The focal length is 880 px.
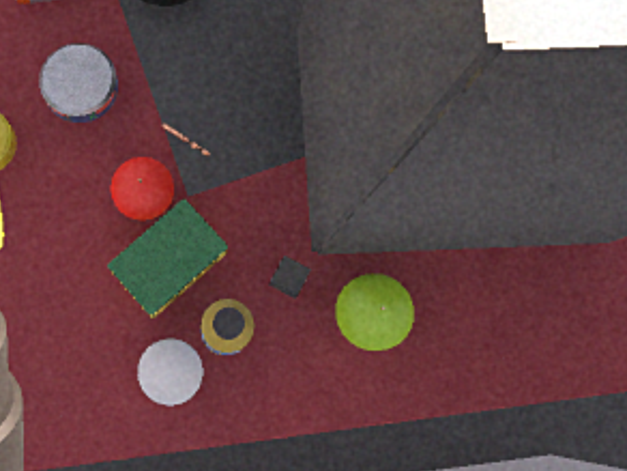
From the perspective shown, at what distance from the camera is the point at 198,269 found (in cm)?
90.9

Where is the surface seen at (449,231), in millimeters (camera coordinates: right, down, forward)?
(127, -5, 863)

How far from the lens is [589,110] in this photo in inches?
19.26

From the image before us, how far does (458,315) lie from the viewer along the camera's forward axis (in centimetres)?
97.8

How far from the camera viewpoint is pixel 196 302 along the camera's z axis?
94.4 centimetres

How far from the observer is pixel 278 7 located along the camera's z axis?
1011mm

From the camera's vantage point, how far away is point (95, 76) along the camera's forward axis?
3.069ft

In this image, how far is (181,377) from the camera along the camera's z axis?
86.6 centimetres

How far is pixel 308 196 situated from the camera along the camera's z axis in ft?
3.206

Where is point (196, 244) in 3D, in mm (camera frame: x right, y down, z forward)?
(-123, 9, 913)

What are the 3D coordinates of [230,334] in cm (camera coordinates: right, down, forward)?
(-7.8, 9.2, 82.2)

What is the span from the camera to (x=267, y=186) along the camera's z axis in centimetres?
97.5
